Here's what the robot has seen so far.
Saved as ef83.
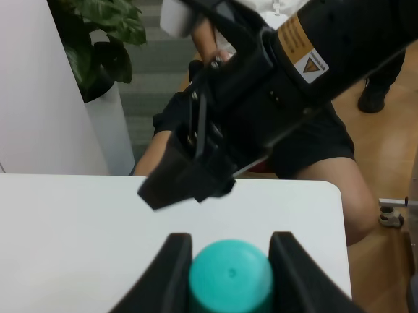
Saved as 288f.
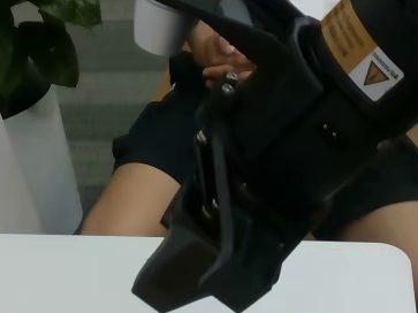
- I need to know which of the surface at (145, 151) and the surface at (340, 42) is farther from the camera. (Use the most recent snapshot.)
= surface at (145, 151)
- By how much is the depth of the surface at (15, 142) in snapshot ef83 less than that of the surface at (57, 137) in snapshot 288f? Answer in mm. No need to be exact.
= 834
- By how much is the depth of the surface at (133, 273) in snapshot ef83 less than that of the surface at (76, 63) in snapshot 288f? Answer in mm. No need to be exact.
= 1051
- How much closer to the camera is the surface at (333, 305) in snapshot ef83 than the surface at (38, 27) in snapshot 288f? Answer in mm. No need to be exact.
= 1428
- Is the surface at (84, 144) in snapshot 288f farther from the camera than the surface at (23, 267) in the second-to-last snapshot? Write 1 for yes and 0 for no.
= 1
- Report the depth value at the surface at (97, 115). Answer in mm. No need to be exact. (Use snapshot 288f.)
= 2339
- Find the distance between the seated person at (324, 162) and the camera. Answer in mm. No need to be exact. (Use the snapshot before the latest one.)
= 926
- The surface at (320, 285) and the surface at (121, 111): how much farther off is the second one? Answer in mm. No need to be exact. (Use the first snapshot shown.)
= 1644
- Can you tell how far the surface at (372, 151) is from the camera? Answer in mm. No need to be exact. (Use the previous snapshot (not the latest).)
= 1922
